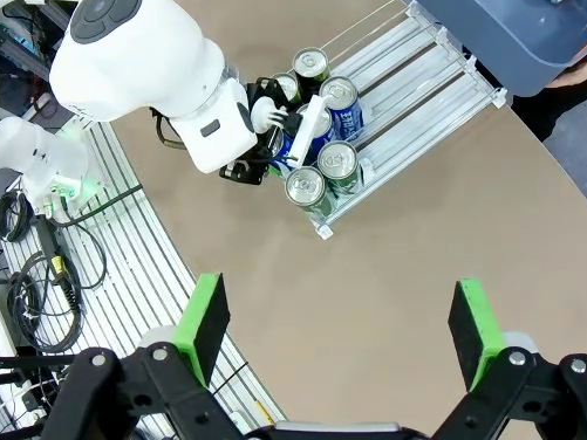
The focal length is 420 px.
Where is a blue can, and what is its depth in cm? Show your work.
Position in the image: (339, 94)
Opposite edges: (330, 112), (357, 100)
Size in the image = √((357 − 330)² + (112 − 100)²) = 30 px
Real size ≈ 4.0 cm
Distance from the camera = focal length × real size ÷ size in the image = 420 × 4.0 ÷ 30 = 56.0 cm
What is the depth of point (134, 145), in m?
0.75
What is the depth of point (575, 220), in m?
0.61
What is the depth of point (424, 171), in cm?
66.4
